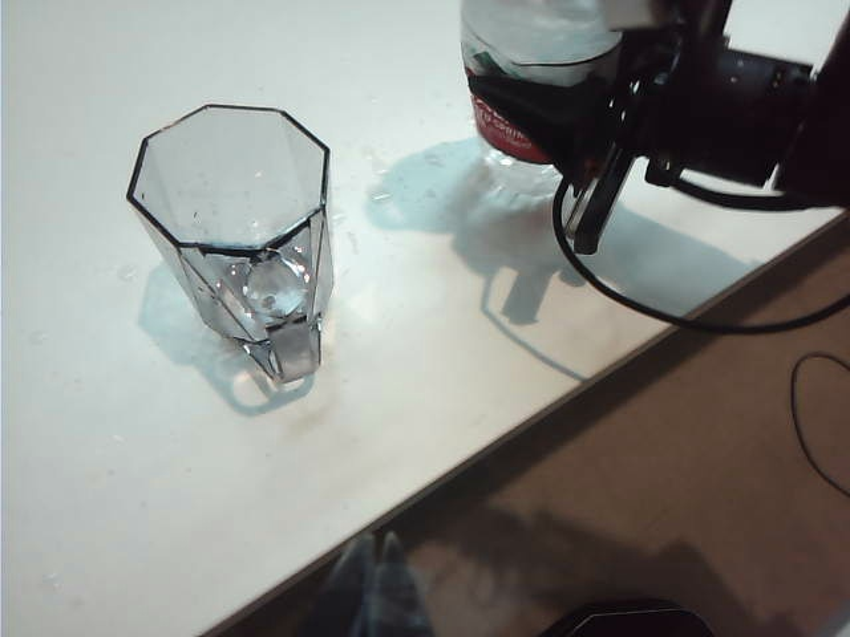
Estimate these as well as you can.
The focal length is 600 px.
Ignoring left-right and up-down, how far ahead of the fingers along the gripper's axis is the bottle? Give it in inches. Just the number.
9.0

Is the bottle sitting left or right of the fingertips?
right

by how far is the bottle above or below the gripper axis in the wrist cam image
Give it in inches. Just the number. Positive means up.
2.2

